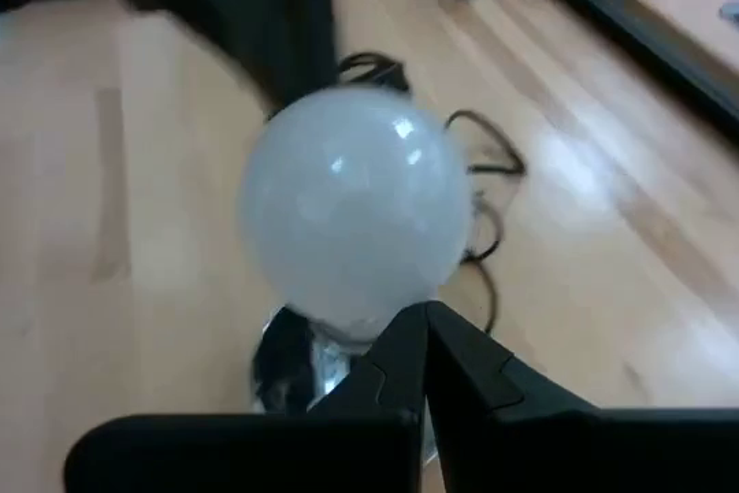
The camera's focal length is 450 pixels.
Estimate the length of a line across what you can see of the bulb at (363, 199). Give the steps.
Physical size: about 5.9 cm
Edges: (261, 270), (450, 140)
Apparent size = sqrt((450 - 261)^2 + (270 - 140)^2) = 229 px
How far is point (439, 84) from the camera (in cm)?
36.1
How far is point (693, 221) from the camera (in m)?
0.294
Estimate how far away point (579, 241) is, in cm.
27.6
